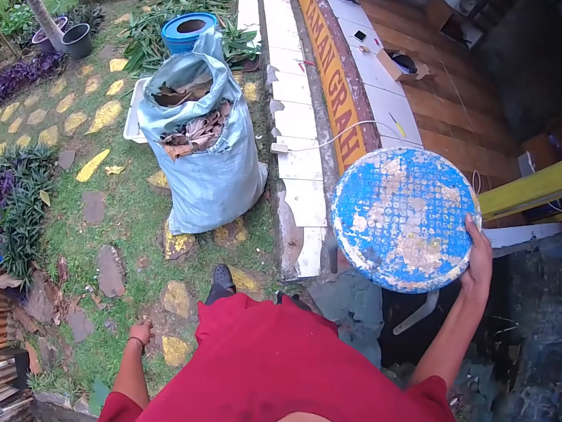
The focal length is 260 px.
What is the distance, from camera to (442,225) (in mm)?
412

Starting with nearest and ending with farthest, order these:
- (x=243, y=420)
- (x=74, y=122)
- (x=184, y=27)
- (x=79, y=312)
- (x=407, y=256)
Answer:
1. (x=243, y=420)
2. (x=407, y=256)
3. (x=184, y=27)
4. (x=79, y=312)
5. (x=74, y=122)

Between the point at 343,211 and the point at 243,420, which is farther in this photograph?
the point at 343,211

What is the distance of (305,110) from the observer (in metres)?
1.824

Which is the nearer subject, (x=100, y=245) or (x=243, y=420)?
(x=243, y=420)

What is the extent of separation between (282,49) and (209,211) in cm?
162.9

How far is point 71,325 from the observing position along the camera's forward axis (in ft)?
4.270

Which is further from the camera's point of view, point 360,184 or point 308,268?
point 308,268

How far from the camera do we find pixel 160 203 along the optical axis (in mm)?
1551

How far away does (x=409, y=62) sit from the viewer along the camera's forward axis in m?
1.674

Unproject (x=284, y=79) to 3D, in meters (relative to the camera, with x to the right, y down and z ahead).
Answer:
(0.050, -1.038, 1.855)

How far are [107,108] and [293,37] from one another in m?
1.801

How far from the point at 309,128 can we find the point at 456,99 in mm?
1498

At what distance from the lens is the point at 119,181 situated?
1594 mm

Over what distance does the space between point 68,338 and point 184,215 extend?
139.1 centimetres

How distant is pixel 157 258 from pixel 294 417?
4.908 ft

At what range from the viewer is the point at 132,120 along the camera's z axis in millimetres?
1564

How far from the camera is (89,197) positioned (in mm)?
1509

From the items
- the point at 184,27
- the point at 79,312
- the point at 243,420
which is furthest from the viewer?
the point at 79,312

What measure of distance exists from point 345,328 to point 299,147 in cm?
116.8

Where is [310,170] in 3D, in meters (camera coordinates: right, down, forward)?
(0.195, -0.267, 1.671)

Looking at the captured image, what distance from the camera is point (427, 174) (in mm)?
469

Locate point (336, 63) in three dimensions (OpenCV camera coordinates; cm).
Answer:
(42.2, -104.0, 157.7)
